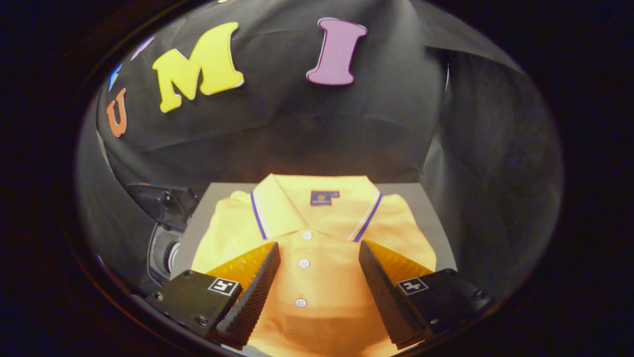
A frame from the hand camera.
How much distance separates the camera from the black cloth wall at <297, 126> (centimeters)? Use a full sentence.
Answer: In this image, the depth of the black cloth wall at <297, 126> is roughly 52cm.
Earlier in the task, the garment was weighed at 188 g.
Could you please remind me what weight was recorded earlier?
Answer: 188 g
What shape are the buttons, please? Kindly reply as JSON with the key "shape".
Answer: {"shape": "round"}
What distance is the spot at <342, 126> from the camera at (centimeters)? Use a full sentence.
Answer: The range from the camera to the spot at <342, 126> is 51cm.
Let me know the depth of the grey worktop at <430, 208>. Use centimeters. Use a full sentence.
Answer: The grey worktop at <430, 208> has a depth from the camera of 18cm.
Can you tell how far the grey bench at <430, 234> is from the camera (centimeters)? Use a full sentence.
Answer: The grey bench at <430, 234> sits 15cm from the camera.
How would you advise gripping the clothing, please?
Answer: Pinch the fabric gently, avoiding the buttons
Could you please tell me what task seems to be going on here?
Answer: Folding or handling a garment
